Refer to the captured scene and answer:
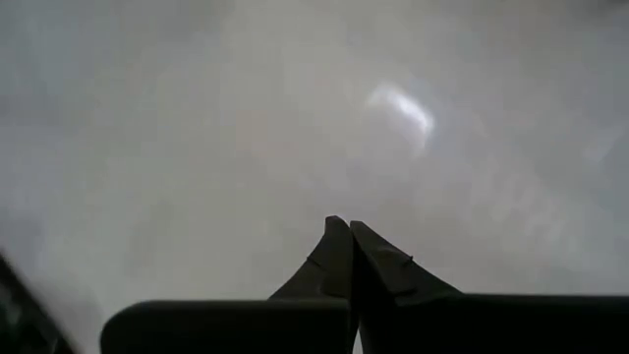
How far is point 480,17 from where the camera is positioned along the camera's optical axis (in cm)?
25.0

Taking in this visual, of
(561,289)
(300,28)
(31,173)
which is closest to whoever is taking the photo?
(561,289)

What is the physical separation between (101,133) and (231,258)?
19.0 cm

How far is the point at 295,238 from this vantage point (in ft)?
0.88

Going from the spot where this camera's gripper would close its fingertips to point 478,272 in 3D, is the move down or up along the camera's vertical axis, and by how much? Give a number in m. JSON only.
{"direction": "down", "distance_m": 0.052}

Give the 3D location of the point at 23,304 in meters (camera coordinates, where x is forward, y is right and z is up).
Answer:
(0.319, -0.300, -0.128)

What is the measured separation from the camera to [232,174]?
28.4 cm

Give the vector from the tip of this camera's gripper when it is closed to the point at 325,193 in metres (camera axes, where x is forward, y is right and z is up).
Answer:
(0.156, -0.003, 0.006)

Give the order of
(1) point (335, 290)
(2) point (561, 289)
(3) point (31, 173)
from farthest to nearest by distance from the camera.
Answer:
(3) point (31, 173)
(2) point (561, 289)
(1) point (335, 290)

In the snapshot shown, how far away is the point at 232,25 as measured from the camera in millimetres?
298

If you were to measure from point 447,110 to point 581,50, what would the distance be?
10.4 centimetres

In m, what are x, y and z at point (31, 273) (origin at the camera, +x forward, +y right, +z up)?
(0.321, -0.294, -0.098)

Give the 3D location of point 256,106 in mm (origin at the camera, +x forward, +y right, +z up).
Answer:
(285, -55, 65)

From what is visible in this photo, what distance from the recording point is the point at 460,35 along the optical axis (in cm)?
25.2

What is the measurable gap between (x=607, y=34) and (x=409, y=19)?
0.14 m

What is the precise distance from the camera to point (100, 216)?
12.21 inches

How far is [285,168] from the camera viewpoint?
0.27m

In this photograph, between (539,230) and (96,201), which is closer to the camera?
(539,230)

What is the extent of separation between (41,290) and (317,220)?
0.972ft

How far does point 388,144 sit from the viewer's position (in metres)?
0.26

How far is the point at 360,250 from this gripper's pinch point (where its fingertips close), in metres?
0.03

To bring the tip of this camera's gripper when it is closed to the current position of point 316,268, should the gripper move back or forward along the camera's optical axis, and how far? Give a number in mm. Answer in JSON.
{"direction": "back", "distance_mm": 40}

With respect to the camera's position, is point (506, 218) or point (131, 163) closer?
point (506, 218)

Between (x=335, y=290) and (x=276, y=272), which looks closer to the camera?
(x=335, y=290)

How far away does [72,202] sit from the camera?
0.32m

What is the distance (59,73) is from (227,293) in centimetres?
30.0

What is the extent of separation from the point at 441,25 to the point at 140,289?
356mm
